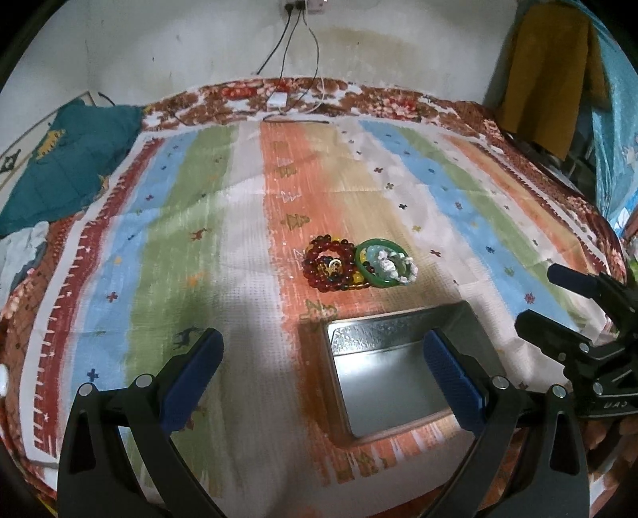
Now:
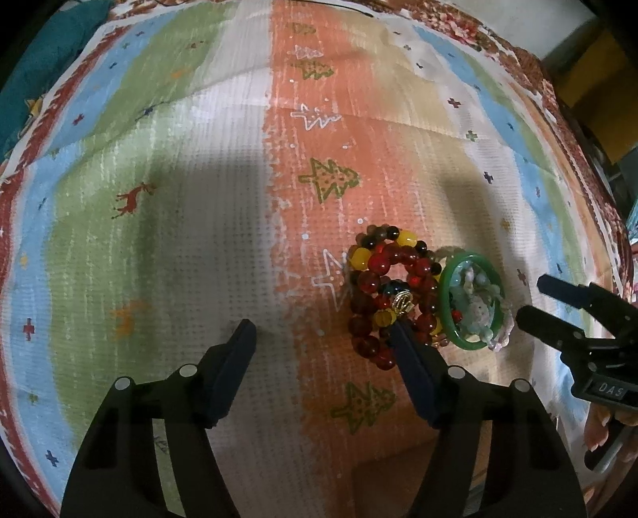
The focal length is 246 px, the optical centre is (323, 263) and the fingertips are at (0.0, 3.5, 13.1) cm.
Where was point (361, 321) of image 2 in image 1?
[313, 273]
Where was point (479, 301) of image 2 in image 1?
[386, 260]
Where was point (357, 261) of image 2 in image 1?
[308, 251]
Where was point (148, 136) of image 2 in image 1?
[205, 207]
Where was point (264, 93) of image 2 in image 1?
[262, 187]
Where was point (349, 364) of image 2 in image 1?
[306, 290]
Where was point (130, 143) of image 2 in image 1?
[195, 210]
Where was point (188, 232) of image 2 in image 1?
[229, 245]
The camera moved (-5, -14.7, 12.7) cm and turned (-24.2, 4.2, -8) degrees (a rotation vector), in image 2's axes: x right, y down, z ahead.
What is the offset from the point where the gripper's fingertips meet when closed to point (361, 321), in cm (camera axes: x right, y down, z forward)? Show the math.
In image 1: (313, 273)
Lens distortion: small
Corrected for the turn = (313, 273) rotated by (24.2, -4.2, 8) degrees = (299, 161)
Parallax in y = 161 − 321 = -160 px
Pixels from centre = 161 − 263 = -102 px
Depth = (focal length × move down − pixels from centre × move ahead) ÷ parallax = (246 × (-14.7) − (-102) × 12.7) ÷ (-160) = (-3616.2 − (-1295.4)) ÷ (-160) = -2320.8 ÷ (-160) = 14.5 cm
Right of the camera = (x − centre x) × depth ÷ focal length = (361 − 323) × 14.5 ÷ 246 = 2.2 cm
Down from the camera = (y − centre y) × depth ÷ focal length = (321 − 263) × 14.5 ÷ 246 = 3.4 cm
From the fingertips = (right, down, depth) − fingertips = (2.2, 3.4, 14.5) − (0.0, 3.5, 13.1) = (2.2, -0.1, 1.4) cm
Between the fingers? maybe
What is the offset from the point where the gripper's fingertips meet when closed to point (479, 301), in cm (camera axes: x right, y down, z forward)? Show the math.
In image 1: (386, 260)
Lens distortion: large, but it has little effect on this depth
Corrected for the turn = (386, 260) rotated by (24.2, -4.2, 8) degrees = (379, 159)
Parallax in y = 159 − 301 = -142 px
Pixels from centre = 159 − 263 = -104 px
Depth = (focal length × move down − pixels from centre × move ahead) ÷ parallax = (246 × (-14.7) − (-104) × 12.7) ÷ (-142) = (-3616.2 − (-1320.8)) ÷ (-142) = -2295.4 ÷ (-142) = 16.2 cm
Right of the camera ≈ 12.2 cm
Down from the camera ≈ 2.9 cm
From the fingertips = (right, down, depth) − fingertips = (12.2, 2.9, 16.2) − (0.0, 3.5, 13.1) = (12.2, -0.6, 3.1) cm
Between the fingers? no
